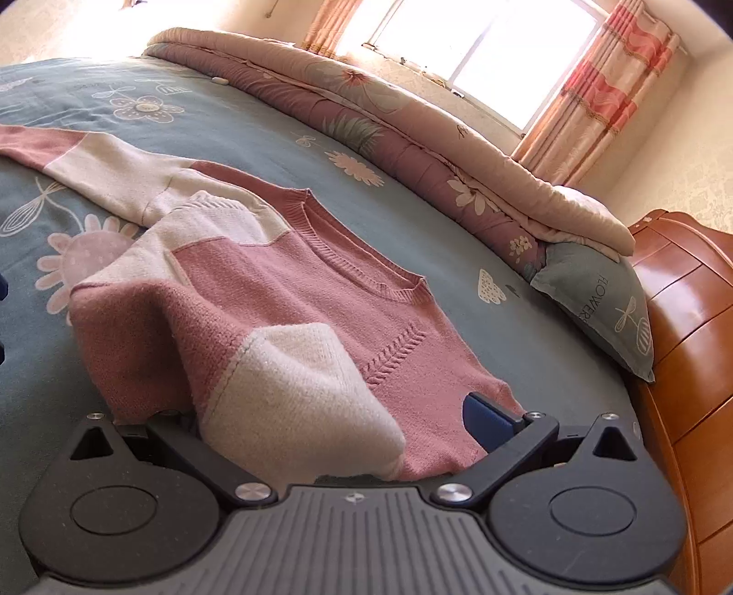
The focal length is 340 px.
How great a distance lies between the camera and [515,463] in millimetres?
66

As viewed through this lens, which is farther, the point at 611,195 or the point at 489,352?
the point at 611,195

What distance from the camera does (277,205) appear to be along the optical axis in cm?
42.2

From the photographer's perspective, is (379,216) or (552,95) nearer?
(379,216)

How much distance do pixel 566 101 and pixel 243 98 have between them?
1972 mm

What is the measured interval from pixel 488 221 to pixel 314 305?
0.63m

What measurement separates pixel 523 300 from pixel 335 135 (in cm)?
62.9

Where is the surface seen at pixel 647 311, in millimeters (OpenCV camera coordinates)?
(789, -10, 672)

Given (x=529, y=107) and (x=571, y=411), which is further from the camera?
(x=529, y=107)

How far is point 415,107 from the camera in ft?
2.46

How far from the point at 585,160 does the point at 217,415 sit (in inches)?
97.08

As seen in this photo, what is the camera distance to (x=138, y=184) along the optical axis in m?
0.31

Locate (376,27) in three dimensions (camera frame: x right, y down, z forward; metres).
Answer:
(0.157, -2.158, 1.885)

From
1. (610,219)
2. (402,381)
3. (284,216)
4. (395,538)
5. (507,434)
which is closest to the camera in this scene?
(395,538)

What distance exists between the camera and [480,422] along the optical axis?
11.4cm

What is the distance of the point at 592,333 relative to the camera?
669mm

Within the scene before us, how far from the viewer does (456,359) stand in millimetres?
368

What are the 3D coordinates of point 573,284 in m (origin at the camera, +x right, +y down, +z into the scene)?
(0.487, -0.068, 0.648)

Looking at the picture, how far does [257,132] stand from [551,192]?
70.9 cm

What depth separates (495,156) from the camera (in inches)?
29.19

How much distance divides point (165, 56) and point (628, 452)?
4.943 ft

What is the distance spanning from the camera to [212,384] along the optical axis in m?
0.09

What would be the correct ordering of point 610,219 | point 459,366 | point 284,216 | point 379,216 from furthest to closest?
point 610,219, point 379,216, point 284,216, point 459,366
